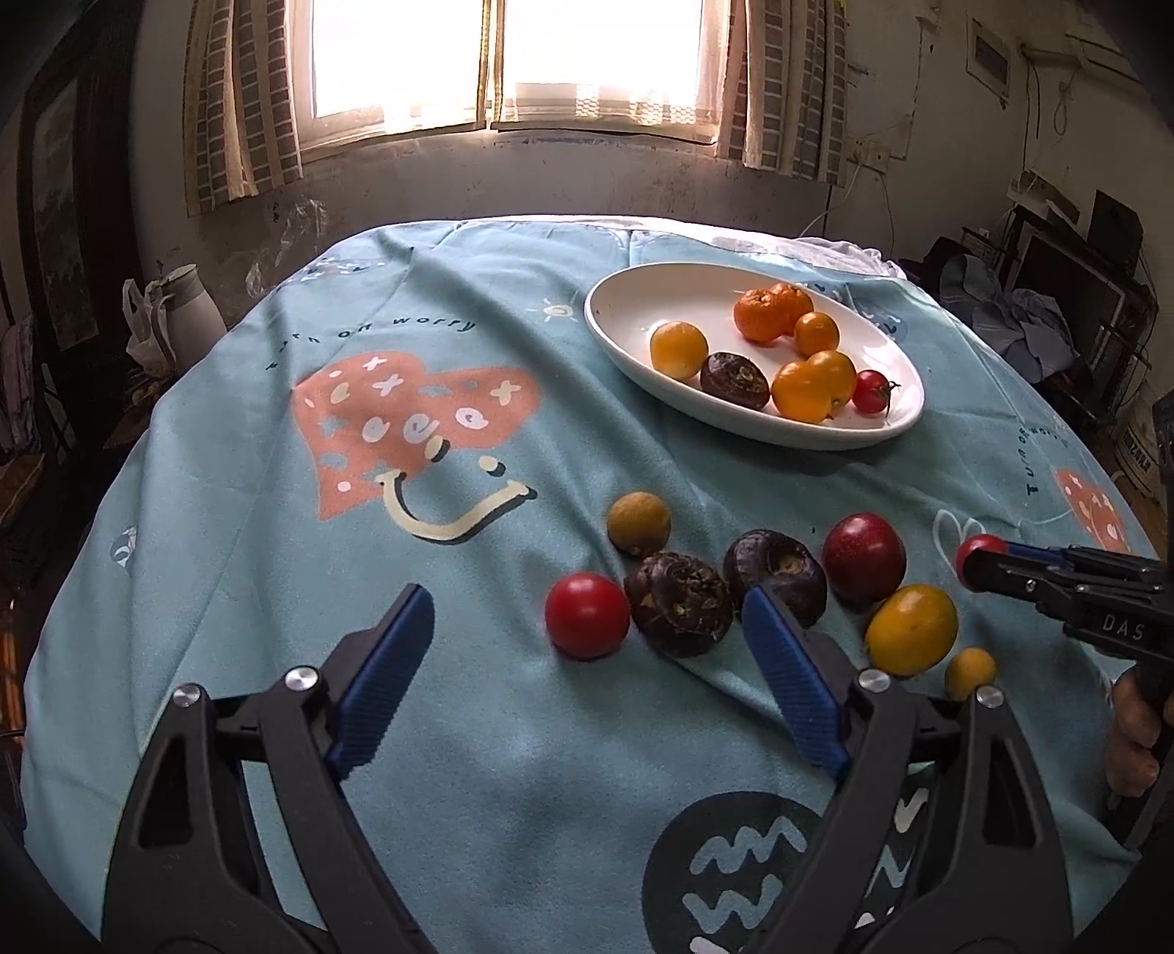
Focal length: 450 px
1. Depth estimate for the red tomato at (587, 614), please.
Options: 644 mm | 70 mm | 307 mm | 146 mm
146 mm
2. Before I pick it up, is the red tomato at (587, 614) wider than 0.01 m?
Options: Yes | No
Yes
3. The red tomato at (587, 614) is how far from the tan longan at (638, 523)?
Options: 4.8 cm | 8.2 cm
4.8 cm
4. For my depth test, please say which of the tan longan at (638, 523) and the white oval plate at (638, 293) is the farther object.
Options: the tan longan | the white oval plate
the white oval plate
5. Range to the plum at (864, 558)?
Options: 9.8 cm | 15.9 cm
15.9 cm
